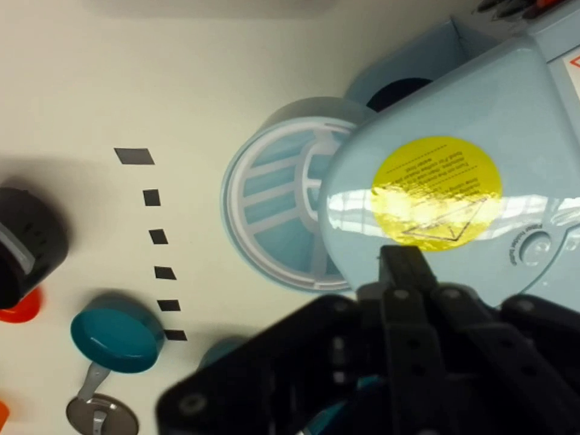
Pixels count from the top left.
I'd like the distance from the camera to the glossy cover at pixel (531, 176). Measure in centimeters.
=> 21.4cm
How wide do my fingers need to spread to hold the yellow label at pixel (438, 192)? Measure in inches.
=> 2.5in
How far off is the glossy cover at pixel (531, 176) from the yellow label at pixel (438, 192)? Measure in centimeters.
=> 4.4cm
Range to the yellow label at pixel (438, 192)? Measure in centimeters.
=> 22.3cm
